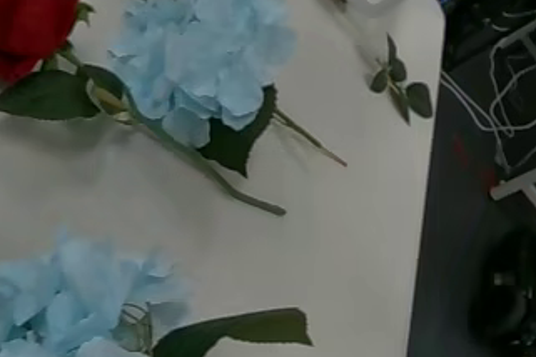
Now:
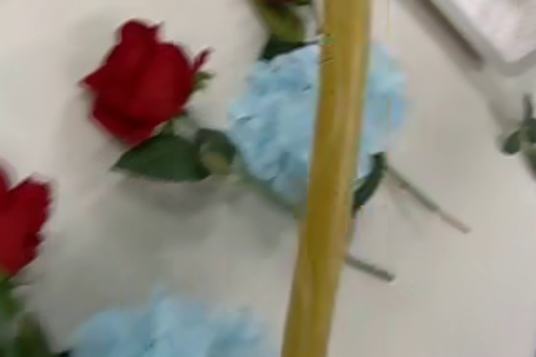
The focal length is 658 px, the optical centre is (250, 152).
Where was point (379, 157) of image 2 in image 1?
[269, 89]
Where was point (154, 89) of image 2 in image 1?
[33, 18]
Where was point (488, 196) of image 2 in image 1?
[362, 131]
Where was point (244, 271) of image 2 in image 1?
[141, 214]
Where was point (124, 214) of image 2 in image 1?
[7, 160]
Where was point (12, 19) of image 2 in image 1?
out of view
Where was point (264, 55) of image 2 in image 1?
out of view
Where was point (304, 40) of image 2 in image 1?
out of view
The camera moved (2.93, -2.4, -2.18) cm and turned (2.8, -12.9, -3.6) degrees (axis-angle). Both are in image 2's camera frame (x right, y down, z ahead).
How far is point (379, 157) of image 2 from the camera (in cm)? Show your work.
In image 1: (269, 89)
Lens distortion: small
Without the rotation = (269, 89) rotated by (-2.8, 12.9, 3.6) degrees = (424, 126)
Parallax in x = 424 - 379 = 45 px
Pixels from centre = 424 - 250 = 174 px
Depth = (focal length · move right - pixels from centre · move ahead) / parallax = (658 · 2.93 - 174 · (-2.18)) / 45 = (1927.94 - (-379.32)) / 45 = 2307.26 / 45 = 51.3 cm
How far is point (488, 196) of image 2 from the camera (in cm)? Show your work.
In image 1: (362, 131)
Lens distortion: small
Without the rotation = (362, 131) rotated by (-2.8, 12.9, 3.6) degrees = (523, 175)
Parallax in x = 523 - 488 = 35 px
Pixels from centre = 523 - 250 = 273 px
Depth = (focal length · move right - pixels from centre · move ahead) / parallax = (658 · 2.93 - 273 · (-2.18)) / 35 = (1927.94 - (-595.14)) / 35 = 2523.08 / 35 = 72.1 cm
